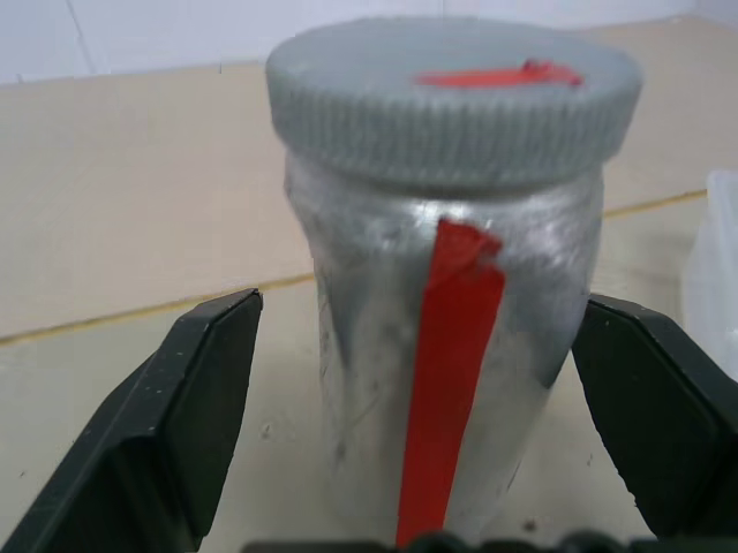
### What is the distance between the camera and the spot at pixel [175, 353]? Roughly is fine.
68 mm

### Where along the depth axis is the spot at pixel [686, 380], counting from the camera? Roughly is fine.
64 mm

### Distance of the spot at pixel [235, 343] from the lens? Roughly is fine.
83 mm

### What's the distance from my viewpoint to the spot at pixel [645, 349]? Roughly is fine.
72 mm

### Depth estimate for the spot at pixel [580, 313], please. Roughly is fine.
69 mm

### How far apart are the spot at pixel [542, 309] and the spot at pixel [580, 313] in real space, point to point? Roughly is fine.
10 mm

